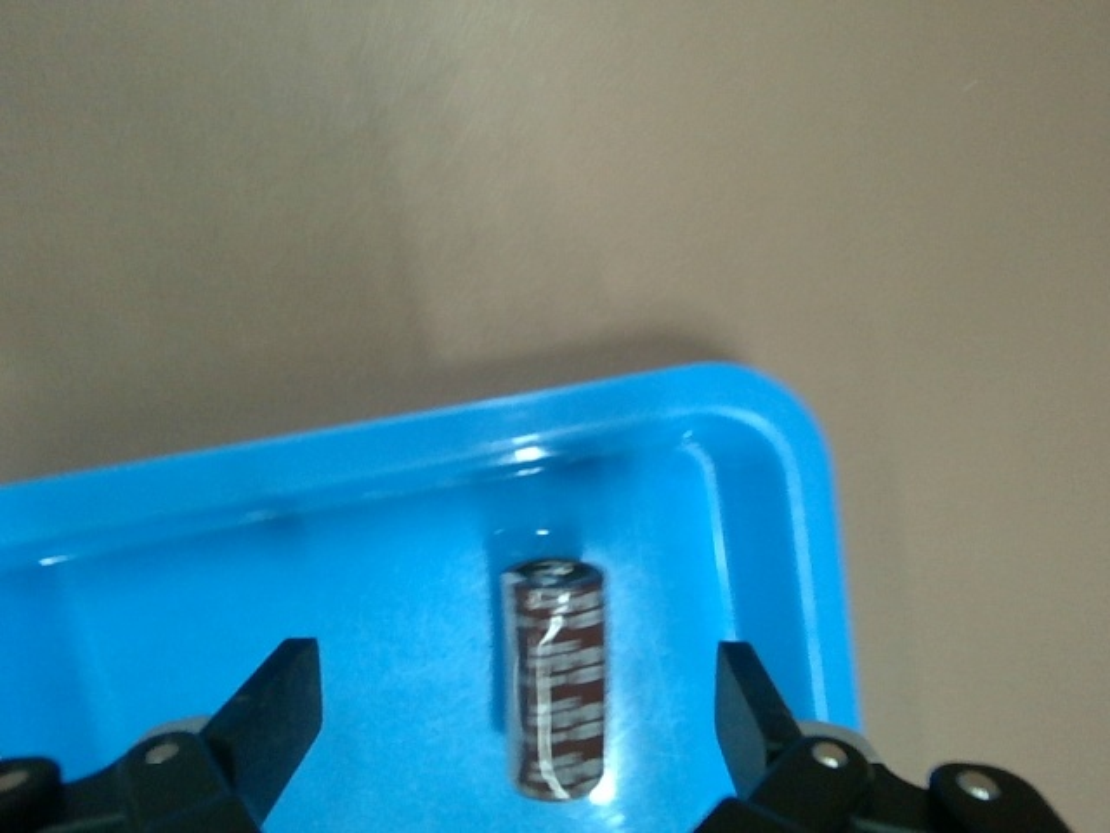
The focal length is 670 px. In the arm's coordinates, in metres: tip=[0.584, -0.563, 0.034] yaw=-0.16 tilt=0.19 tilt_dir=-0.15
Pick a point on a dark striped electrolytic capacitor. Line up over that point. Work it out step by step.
Dark striped electrolytic capacitor: pixel (555, 679)
Where the gripper would land: (510, 649)
Gap right in the image ≈ 0.011 m
Gap up in the image ≈ -0.007 m
Image right, in the arm's axes = (cos(yaw), sin(yaw)) = (cos(-0.16), sin(-0.16)) = (0.987, -0.159)
Image up, in the arm's axes = (-sin(yaw), cos(yaw)) = (0.159, 0.987)
Move = gap right × image right + gap up × image up = 0.011 × (0.987, -0.159) + (-0.007) × (0.159, 0.987) = (0.010, -0.009) m
Target = tip + move = (0.584, -0.563) + (0.010, -0.009) = (0.594, -0.572) m
Distance to move = √(0.010² + (-0.009)²) = 0.013 m
Lined up before moving (within 0.02 m)? 0.013 < 0.02, so yes
